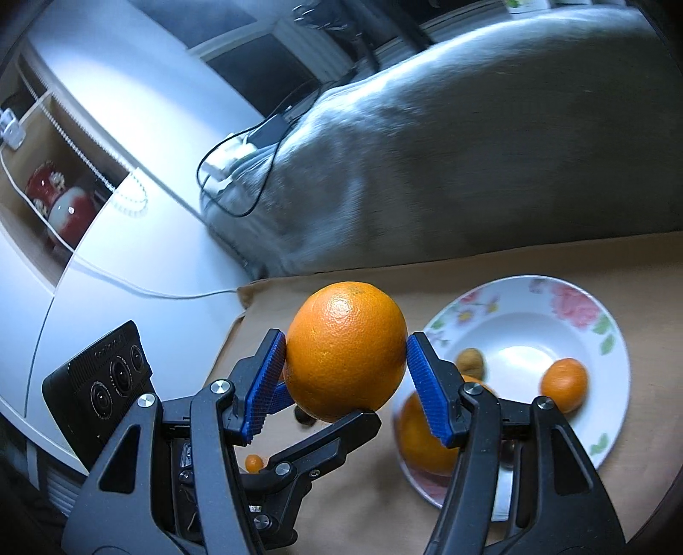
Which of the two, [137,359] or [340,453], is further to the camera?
[137,359]

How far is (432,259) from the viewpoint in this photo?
254mm

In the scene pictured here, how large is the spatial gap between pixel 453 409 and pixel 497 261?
18.8 centimetres

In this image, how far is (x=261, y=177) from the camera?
0.28 metres

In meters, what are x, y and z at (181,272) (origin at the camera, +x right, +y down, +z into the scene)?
(-0.322, 0.004, 0.453)

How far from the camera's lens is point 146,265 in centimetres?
40.2

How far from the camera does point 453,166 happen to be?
0.534 feet

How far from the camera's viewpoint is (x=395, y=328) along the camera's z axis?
115 mm

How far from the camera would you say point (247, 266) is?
518mm

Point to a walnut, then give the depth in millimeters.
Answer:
(471, 363), 171 millimeters

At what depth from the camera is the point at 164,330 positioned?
0.42 metres

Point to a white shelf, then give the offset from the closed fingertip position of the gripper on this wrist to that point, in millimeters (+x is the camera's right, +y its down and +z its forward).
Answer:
(132, 231), offset (-406, -111, 251)

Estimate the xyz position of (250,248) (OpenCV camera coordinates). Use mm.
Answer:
(-174, -41, 474)

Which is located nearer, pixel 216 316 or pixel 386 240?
pixel 386 240

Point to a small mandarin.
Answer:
[564,384]

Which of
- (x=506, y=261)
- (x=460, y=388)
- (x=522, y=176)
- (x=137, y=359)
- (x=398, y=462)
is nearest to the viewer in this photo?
(x=460, y=388)

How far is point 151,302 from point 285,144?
1.306ft

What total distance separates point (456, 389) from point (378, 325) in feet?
0.15

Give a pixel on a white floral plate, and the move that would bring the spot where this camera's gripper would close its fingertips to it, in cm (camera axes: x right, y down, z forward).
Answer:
[568,308], offset (16.0, -1.0, 0.6)

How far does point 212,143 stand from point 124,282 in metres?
0.35

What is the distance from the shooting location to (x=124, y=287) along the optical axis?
0.37 meters
